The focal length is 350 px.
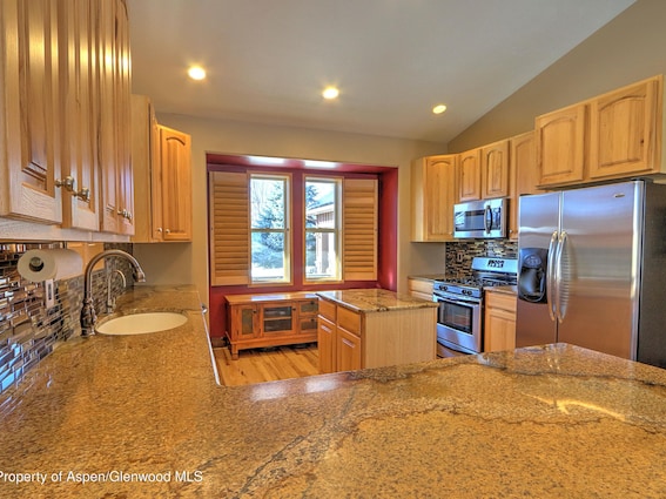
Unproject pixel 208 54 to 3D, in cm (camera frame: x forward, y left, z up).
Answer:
(267, 97, 152)

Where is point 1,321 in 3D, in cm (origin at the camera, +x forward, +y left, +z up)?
(88, 86, -19)

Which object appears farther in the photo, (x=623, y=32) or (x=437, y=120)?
(x=437, y=120)

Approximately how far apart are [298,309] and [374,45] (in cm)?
285

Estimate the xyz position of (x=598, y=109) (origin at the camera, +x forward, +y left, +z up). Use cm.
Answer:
(244, -183, 97)

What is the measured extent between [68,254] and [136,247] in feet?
8.24

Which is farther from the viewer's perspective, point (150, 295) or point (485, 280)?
point (485, 280)

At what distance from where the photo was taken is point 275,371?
3526 millimetres

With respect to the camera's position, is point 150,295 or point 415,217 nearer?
point 150,295

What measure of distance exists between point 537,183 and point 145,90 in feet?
11.3

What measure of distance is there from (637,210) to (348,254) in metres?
3.08

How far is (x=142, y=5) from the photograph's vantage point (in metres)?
2.19

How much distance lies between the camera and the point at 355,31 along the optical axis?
263 centimetres

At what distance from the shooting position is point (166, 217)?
280 cm

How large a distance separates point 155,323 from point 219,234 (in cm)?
225

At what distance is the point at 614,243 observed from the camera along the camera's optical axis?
7.16 feet

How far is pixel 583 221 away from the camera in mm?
2348

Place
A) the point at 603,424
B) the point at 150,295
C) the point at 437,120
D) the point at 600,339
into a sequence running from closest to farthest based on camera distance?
the point at 603,424 < the point at 600,339 < the point at 150,295 < the point at 437,120

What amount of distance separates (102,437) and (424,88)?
362 centimetres

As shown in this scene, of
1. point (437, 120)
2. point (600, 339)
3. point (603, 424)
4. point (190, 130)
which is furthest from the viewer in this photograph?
point (437, 120)

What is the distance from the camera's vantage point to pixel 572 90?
3.20m

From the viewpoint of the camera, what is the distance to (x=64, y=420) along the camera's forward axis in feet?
2.33

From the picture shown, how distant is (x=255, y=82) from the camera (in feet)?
9.97
